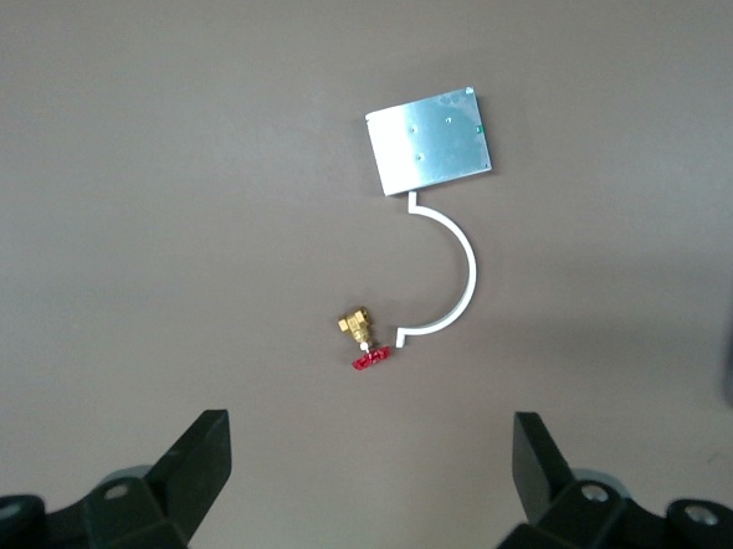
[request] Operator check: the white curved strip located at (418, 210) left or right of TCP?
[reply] right
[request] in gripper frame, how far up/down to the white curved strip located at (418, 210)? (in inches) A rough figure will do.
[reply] 3 inches up
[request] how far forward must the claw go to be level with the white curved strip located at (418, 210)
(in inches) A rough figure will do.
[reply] 17 inches
